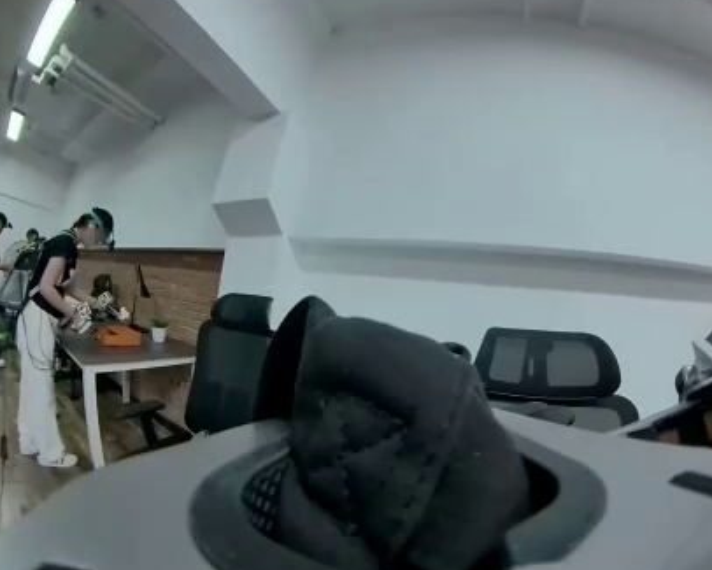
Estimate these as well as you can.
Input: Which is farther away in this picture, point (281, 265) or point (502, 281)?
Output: point (281, 265)
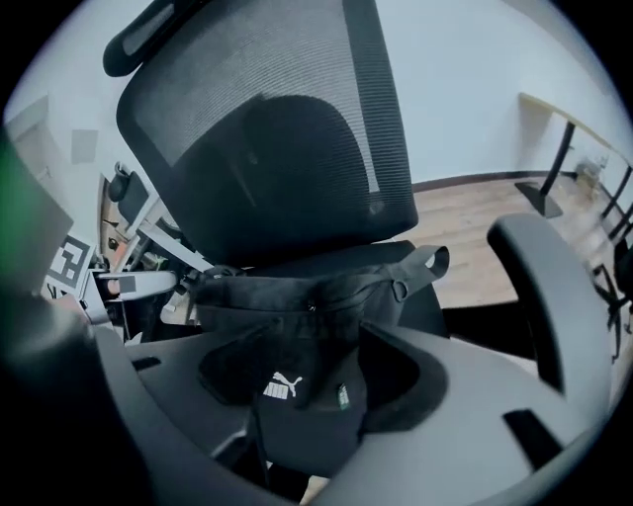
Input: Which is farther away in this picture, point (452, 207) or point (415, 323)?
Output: point (452, 207)
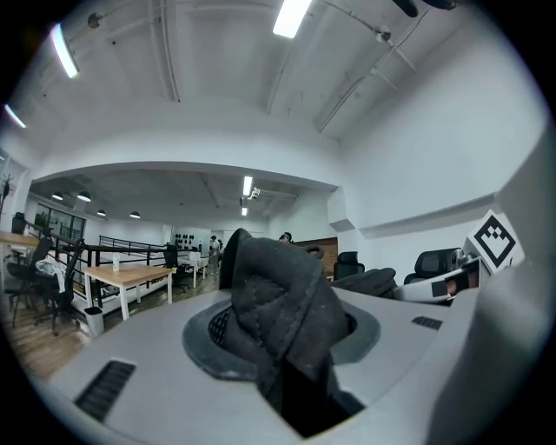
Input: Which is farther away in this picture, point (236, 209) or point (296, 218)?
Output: point (236, 209)
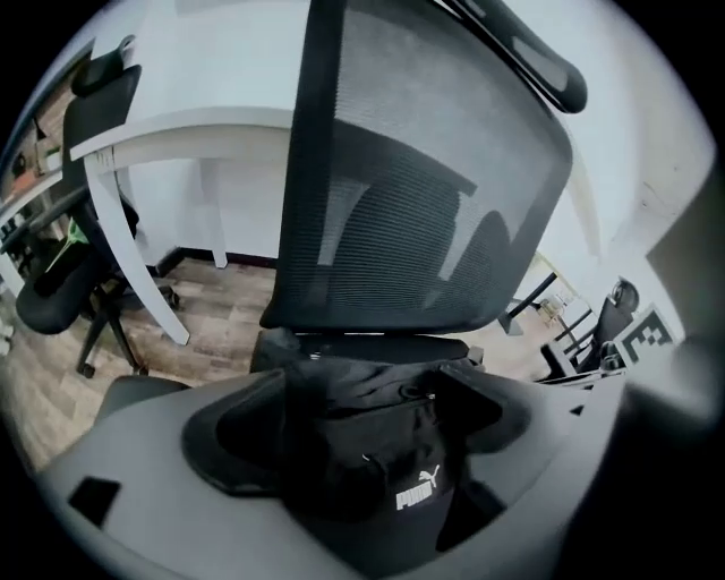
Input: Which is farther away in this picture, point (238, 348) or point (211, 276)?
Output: point (211, 276)
